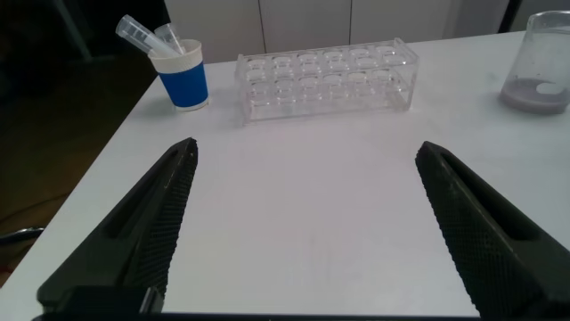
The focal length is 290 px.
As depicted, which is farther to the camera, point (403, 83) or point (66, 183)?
point (66, 183)

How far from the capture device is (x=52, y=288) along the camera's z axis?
6.2cm

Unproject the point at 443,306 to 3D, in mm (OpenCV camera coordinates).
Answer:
(120, 107, 209)

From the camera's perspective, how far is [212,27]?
1.163 metres

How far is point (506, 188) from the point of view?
0.287 m

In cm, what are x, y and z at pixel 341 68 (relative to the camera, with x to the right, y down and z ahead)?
(8.1, -12.0, 37.6)

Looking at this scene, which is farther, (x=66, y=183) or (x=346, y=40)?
(x=66, y=183)

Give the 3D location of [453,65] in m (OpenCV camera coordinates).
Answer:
(0.301, -0.163, 0.496)

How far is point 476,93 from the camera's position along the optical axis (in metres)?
0.424

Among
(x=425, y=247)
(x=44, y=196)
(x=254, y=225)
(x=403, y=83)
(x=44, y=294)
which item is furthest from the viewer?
(x=44, y=196)

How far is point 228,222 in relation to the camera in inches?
11.34

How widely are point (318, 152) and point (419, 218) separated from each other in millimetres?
136

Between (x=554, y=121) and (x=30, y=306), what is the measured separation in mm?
588

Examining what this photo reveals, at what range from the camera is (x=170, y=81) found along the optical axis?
42.8 cm

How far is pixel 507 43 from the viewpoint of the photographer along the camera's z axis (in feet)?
1.774

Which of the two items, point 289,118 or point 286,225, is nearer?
point 286,225

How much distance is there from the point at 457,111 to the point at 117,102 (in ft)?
8.002

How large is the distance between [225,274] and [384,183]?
7.22 inches

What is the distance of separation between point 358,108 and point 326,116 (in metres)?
0.048

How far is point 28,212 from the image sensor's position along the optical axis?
57.55 inches

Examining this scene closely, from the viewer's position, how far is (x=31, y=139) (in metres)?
1.985

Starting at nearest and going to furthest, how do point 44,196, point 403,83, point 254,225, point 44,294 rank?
point 44,294
point 254,225
point 403,83
point 44,196

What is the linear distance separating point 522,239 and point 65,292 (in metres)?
0.109
